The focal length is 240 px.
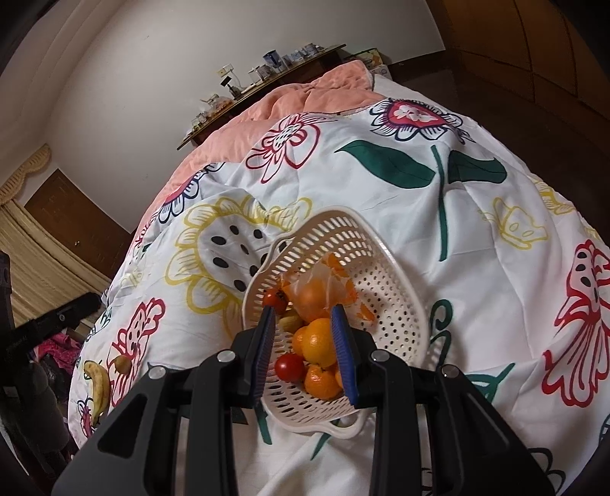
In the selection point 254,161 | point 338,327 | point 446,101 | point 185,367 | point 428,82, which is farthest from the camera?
point 428,82

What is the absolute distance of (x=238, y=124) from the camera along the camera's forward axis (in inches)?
27.86

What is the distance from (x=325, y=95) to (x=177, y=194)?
58.2 cm

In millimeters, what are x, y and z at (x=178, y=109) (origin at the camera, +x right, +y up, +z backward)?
(-1485, 1698, -2124)

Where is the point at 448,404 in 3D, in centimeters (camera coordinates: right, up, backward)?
(4.5, -4.7, -5.1)

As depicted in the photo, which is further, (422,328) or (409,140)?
(409,140)

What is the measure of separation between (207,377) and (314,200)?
0.278 meters

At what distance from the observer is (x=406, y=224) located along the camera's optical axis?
213 millimetres

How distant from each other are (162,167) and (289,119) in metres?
3.014

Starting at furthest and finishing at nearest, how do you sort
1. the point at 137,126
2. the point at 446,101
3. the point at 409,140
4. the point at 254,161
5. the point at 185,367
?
the point at 137,126 > the point at 446,101 > the point at 254,161 > the point at 409,140 > the point at 185,367

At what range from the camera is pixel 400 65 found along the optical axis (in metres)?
1.942

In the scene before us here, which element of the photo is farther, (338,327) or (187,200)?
(187,200)

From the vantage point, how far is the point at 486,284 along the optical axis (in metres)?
0.150

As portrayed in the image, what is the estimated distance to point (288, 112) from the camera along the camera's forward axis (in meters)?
0.763

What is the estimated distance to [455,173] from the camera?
8.62 inches

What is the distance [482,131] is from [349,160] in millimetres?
352

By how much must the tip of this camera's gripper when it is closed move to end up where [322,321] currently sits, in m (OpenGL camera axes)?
(0.016, -0.024, -0.067)

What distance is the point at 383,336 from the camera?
19.7 cm

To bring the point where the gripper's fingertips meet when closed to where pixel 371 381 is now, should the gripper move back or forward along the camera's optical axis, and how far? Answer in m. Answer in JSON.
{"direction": "back", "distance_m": 0.059}

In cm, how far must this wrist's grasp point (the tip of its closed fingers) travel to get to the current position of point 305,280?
8.1

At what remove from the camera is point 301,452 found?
0.398 feet

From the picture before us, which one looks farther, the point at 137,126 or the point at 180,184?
the point at 137,126

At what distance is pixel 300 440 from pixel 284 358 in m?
0.084

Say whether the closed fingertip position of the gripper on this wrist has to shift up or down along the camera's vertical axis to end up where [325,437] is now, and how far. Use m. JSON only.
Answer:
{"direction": "down", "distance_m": 0.096}

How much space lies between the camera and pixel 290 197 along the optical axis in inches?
13.90

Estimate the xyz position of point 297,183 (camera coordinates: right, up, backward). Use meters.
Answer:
(-0.008, 0.108, -0.360)

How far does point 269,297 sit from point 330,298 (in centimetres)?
7.1
